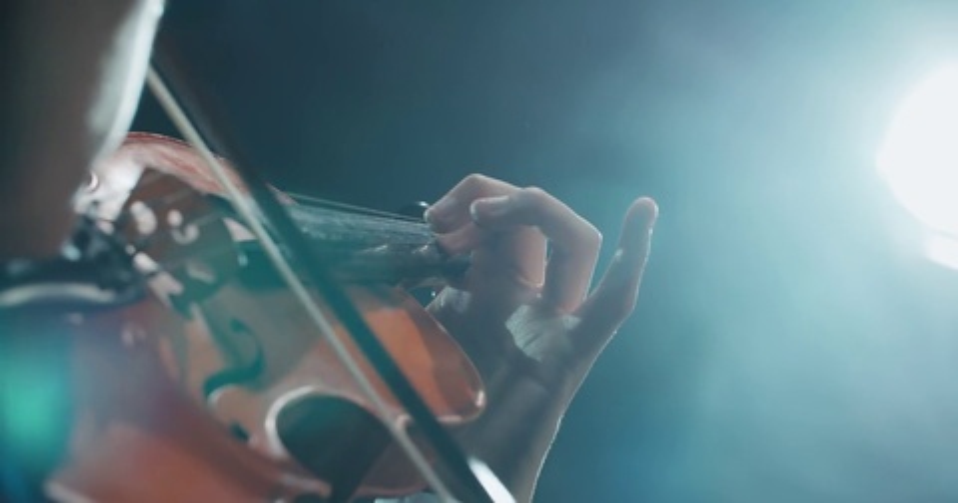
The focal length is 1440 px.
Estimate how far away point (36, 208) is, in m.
0.365
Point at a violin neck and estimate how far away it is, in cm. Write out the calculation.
Position in the image: (376, 248)
Edges: (248, 250), (464, 272)
Size in the image = sqrt((464 - 248)**2 + (272 - 250)**2) = 217 px
True size ~ 8.5 cm
Depth = focal length * true size / size in the image = 1440 * 8.5 / 217 = 56.4 cm
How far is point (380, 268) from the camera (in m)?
0.557
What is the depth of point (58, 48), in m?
0.350
